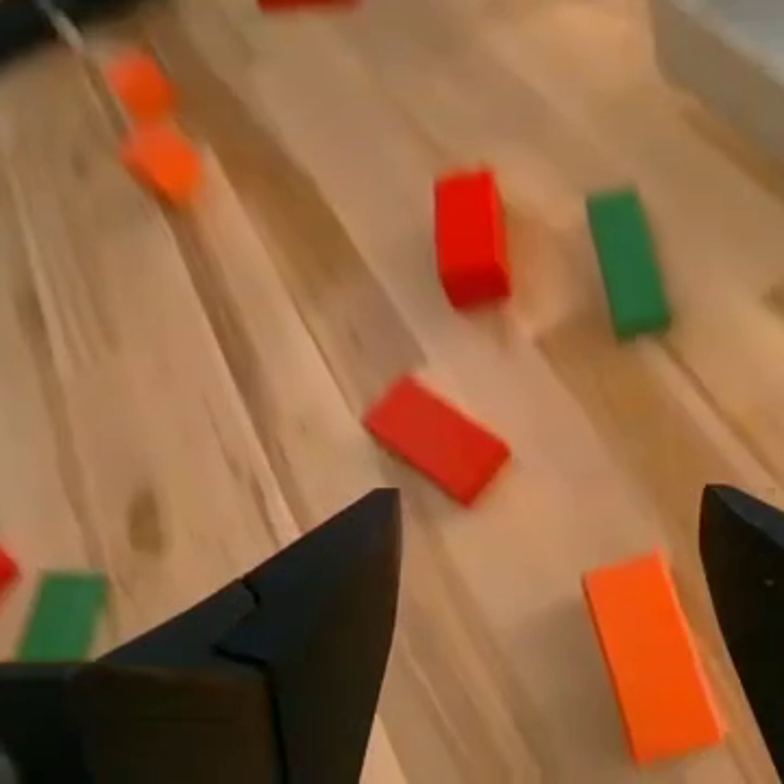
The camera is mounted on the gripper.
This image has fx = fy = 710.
If this photo were rotated 360 degrees, which side would the orange block located at (632, 597) be on, left or right?
Right

If this picture were rotated 90 degrees clockwise, which of the orange block located at (632, 597) or the green block located at (637, 295) would be further left?
The orange block

